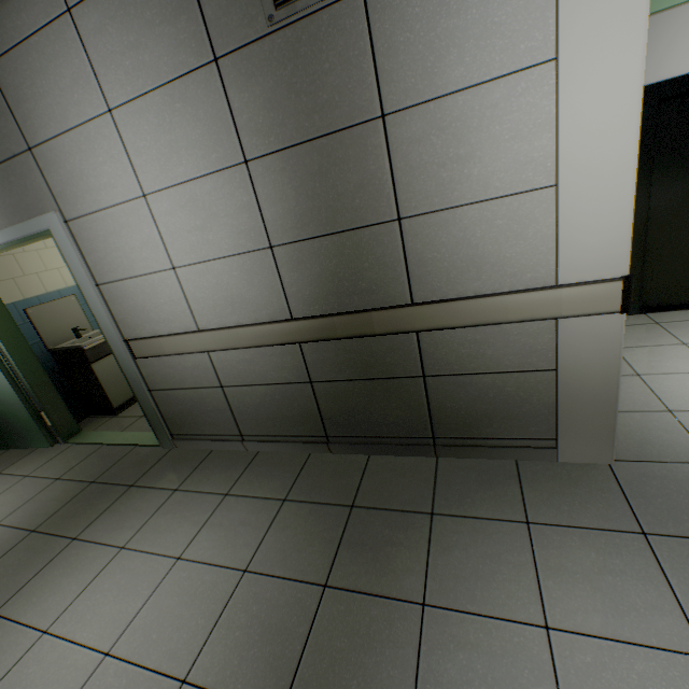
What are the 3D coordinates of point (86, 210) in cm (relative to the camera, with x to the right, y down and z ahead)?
(-185, -96, 247)

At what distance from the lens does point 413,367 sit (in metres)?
2.21

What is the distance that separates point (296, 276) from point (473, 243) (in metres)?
1.06

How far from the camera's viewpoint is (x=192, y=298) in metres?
2.52

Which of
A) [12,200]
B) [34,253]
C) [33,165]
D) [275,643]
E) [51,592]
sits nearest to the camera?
[275,643]

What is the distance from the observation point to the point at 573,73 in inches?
55.4

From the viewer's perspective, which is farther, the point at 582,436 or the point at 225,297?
the point at 225,297

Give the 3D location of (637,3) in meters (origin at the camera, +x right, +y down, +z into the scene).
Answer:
(1.09, -1.27, 1.28)

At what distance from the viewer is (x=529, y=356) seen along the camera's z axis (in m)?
1.97

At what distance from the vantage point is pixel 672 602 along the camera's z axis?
140cm

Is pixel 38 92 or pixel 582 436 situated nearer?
pixel 582 436

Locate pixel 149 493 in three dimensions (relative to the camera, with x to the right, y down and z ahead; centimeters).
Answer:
(-158, 121, 279)

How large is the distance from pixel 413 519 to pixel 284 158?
7.17 ft

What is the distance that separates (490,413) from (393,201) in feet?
4.65

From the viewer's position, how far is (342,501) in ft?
7.43

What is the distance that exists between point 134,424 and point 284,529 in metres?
2.77

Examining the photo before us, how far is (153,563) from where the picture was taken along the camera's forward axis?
215 cm

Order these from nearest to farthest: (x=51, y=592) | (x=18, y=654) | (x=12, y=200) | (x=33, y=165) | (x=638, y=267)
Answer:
(x=18, y=654), (x=51, y=592), (x=33, y=165), (x=12, y=200), (x=638, y=267)

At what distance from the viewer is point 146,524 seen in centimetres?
247

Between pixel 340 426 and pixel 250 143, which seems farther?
pixel 340 426

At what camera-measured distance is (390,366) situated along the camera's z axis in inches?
89.1

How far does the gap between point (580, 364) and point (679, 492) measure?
821 mm

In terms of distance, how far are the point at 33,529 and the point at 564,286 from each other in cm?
406
